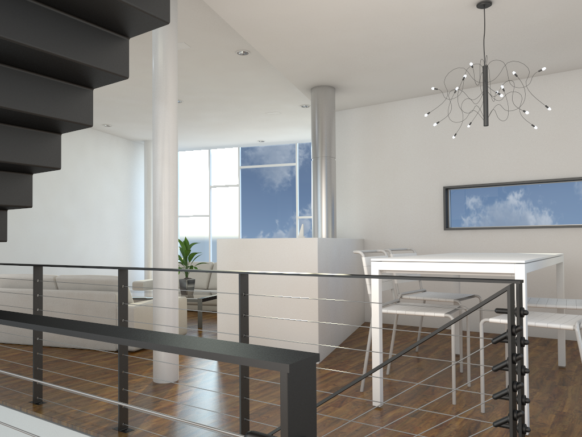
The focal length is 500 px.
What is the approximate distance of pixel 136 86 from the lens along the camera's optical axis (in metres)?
5.11

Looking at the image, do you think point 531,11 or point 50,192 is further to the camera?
point 50,192

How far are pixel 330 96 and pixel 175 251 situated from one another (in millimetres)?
2244

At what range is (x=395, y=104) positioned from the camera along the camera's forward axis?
4981 mm

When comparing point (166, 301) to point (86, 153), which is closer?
point (166, 301)

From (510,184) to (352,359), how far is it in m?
2.19

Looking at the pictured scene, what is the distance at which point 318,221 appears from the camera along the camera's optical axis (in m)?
4.45

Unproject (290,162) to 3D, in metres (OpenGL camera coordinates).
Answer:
(0.00, 1.12, -8.15)

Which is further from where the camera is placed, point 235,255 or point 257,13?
point 235,255

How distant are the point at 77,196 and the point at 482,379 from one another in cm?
580

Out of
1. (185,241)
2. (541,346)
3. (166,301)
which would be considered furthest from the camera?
(185,241)

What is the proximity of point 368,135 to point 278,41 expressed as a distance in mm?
1904

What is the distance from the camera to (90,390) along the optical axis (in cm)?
280

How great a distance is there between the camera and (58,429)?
233cm

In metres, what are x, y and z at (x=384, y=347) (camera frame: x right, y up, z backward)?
(0.72, -0.89, -3.88)

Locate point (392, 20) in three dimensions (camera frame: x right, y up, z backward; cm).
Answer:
(64, 132, -316)

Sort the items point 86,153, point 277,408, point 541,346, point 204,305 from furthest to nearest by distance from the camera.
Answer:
point 86,153
point 204,305
point 541,346
point 277,408

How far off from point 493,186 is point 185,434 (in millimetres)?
3521

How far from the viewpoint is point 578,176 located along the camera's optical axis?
4082 mm

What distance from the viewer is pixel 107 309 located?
12.5ft

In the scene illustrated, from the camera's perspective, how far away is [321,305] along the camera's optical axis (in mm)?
3476

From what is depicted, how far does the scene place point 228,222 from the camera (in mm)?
8473

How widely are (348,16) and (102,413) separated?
2620 mm
